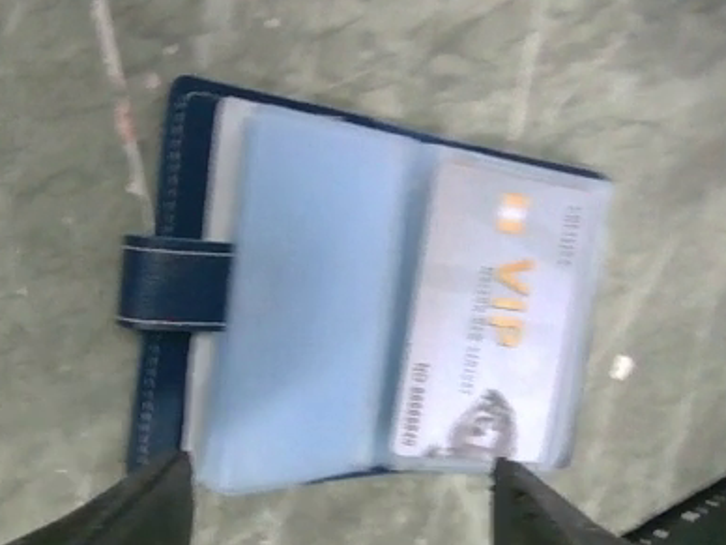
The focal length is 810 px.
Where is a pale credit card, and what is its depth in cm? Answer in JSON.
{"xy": [500, 317], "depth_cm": 24.3}
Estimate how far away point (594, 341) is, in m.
0.302
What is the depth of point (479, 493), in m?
0.285
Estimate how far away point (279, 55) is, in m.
0.211
